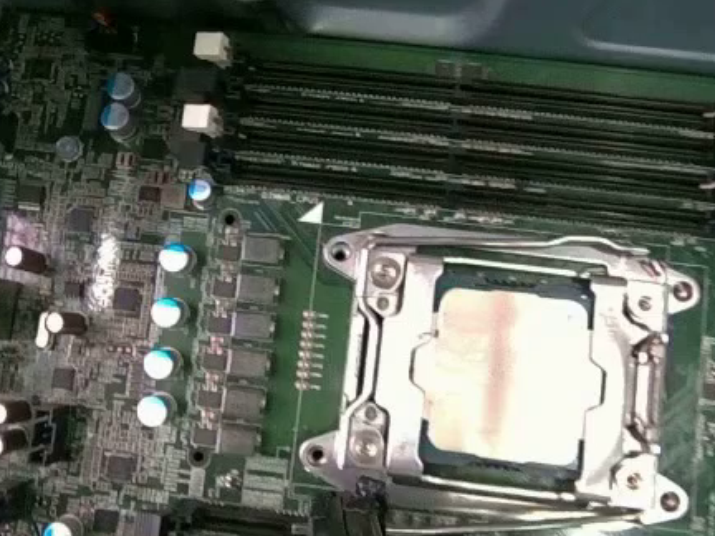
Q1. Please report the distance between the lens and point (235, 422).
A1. ~7.0 in

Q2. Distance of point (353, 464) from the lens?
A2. ~6.8 in

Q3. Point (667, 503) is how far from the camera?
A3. ~7.1 in

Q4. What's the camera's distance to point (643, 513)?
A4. ~7.0 in

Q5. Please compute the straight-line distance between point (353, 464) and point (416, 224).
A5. ~2.7 in

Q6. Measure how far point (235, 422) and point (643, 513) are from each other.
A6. ~4.3 in

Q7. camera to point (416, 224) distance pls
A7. ~7.4 in

